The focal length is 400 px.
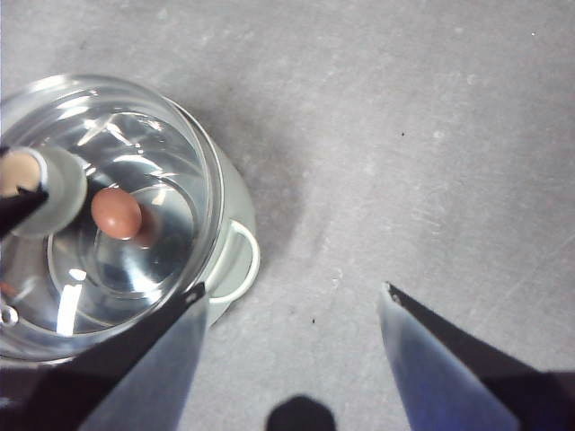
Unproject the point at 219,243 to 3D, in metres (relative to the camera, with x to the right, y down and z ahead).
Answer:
(-0.060, 0.024, 0.323)

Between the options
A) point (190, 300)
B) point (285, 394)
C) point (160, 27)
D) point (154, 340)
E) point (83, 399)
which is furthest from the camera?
point (160, 27)

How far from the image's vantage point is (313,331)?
1.384 ft

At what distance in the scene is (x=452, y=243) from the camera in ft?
1.410

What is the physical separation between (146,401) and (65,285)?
367 mm

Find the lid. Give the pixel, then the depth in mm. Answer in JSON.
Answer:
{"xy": [135, 135], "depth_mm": 383}

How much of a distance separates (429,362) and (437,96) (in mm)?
445

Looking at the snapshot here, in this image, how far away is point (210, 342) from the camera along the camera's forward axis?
0.430 meters

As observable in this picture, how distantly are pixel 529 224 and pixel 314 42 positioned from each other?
13.17 inches

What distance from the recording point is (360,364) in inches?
16.06

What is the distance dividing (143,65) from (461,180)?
42.9 cm

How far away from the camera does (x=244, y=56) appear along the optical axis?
1.737 feet

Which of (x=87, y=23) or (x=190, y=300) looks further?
(x=87, y=23)

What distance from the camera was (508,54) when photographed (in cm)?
48.5

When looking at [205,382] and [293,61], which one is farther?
[293,61]

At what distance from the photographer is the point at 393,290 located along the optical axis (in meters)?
0.129

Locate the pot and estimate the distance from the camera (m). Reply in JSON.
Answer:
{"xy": [235, 259], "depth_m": 0.345}

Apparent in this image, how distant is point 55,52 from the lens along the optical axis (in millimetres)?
568

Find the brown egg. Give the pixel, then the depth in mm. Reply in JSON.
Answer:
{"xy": [116, 213], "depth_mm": 384}

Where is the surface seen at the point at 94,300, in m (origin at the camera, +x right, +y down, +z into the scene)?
(-0.196, 0.084, 0.399)
